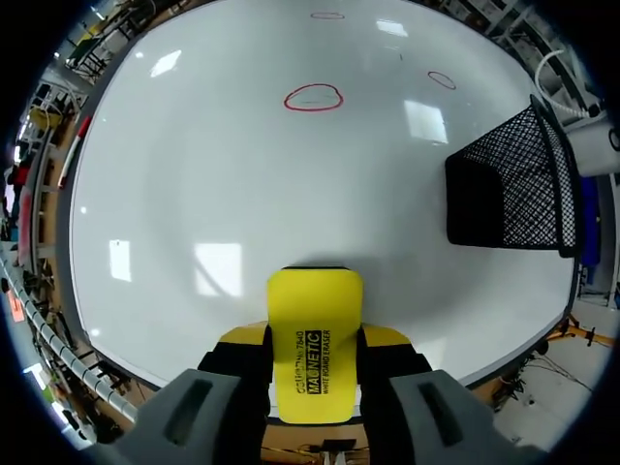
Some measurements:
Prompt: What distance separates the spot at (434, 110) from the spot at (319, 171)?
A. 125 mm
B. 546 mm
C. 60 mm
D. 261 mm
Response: A.

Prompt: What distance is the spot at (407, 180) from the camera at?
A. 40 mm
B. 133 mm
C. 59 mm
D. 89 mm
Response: B.

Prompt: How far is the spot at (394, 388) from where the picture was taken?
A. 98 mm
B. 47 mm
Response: B.

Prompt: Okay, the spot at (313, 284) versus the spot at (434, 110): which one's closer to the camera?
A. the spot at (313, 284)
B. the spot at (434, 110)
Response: A.

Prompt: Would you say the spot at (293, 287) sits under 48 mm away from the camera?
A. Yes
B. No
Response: B.

